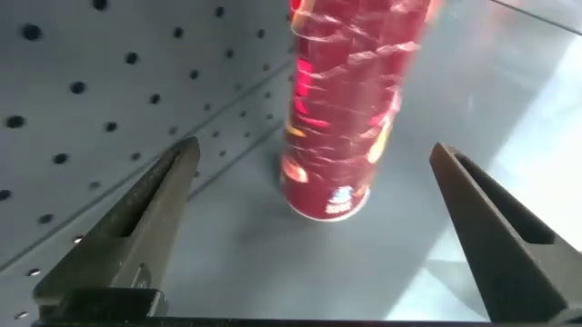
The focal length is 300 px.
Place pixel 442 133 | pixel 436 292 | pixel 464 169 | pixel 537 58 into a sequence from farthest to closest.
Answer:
pixel 537 58 → pixel 442 133 → pixel 436 292 → pixel 464 169

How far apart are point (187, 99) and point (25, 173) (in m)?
0.080

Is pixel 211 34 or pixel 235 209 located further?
pixel 235 209

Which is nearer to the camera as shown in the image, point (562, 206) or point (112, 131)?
point (112, 131)

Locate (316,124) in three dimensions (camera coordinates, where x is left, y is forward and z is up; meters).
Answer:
(-0.012, 0.135, 0.019)

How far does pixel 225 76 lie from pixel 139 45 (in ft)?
0.183

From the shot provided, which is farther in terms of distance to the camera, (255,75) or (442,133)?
(442,133)

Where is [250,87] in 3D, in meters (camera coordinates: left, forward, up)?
(0.027, 0.201, 0.053)

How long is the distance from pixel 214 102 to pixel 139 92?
0.159 feet

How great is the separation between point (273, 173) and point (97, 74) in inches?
5.36

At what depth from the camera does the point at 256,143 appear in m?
0.248

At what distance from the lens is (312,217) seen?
0.648 ft

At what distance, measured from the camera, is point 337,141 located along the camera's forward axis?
0.141 meters

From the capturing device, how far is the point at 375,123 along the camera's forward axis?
0.448 feet

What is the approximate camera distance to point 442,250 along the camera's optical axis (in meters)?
0.202

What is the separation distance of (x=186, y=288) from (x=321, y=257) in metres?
0.088

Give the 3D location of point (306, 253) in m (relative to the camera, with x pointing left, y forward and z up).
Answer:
(-0.010, 0.199, -0.058)

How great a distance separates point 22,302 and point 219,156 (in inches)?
5.41

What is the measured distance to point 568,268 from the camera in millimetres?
72

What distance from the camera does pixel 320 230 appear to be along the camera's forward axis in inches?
8.19

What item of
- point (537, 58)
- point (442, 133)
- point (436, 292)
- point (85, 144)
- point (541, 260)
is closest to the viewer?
point (541, 260)

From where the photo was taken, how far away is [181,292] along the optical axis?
0.186m

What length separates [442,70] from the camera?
0.990 feet
